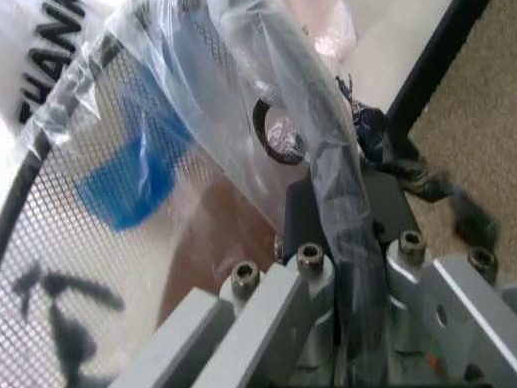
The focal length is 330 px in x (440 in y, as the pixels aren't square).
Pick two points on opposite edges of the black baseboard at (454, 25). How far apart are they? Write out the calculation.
Real span ≈ 4.2 cm
Edges: (442, 18), (467, 34)
Span in the image = sqrt((467 - 442)^2 + (34 - 18)^2) = 30 px
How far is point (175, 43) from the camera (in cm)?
14.1
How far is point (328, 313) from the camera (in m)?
0.090
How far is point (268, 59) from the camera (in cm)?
11.3
